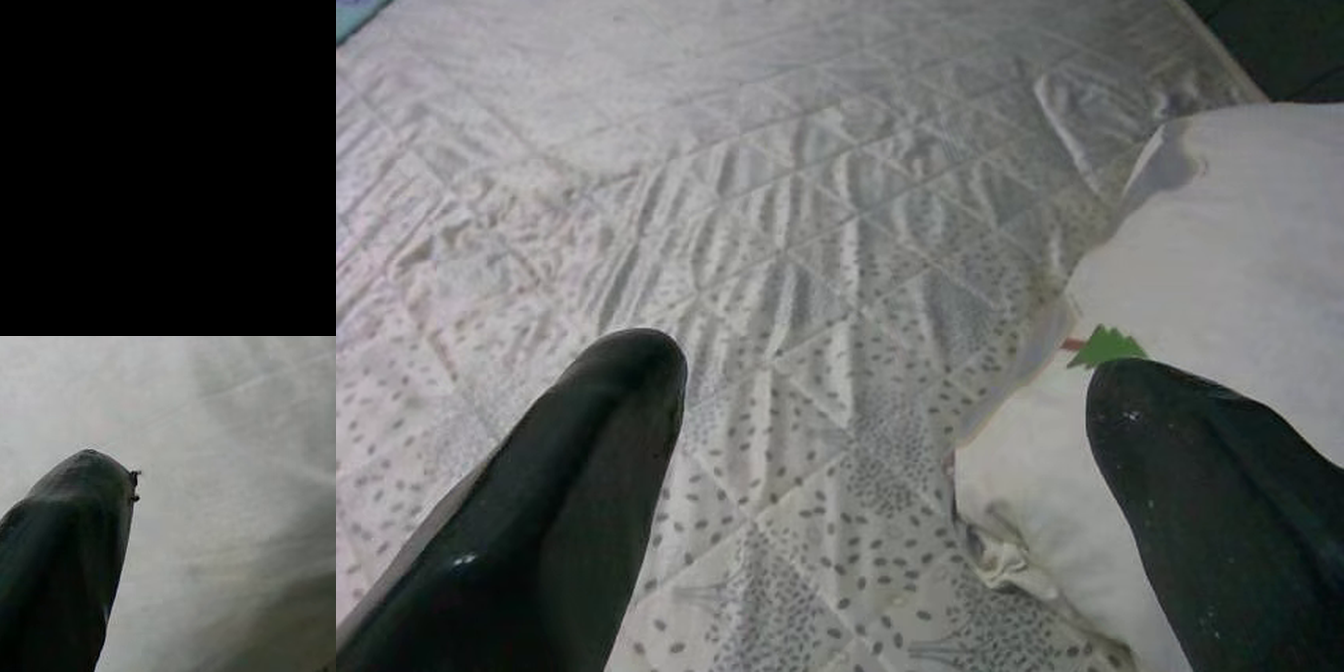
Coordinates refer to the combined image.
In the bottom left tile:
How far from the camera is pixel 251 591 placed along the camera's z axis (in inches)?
8.93

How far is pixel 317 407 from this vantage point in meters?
0.262

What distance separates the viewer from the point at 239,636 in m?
0.225

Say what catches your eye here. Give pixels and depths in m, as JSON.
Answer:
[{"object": "pillow", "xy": [297, 399], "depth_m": 0.262}]

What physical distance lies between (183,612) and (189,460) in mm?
68

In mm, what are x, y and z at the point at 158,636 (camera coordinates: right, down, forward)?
(-3, 51, 221)

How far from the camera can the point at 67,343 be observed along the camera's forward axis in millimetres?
294

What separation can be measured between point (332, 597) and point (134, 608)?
9.2cm

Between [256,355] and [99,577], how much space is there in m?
0.212

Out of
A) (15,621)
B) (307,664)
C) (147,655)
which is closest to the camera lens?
(15,621)

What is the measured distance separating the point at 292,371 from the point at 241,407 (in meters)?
0.036

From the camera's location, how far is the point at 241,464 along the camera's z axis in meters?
0.247

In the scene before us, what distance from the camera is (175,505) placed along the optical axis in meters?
0.240

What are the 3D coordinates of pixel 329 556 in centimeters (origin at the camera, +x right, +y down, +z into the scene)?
(7.4, 2.5, 24.4)

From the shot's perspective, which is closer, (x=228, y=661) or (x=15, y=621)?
(x=15, y=621)

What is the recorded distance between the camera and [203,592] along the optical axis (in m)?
0.224

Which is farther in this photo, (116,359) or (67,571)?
(116,359)

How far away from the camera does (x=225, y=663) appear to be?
8.84 inches
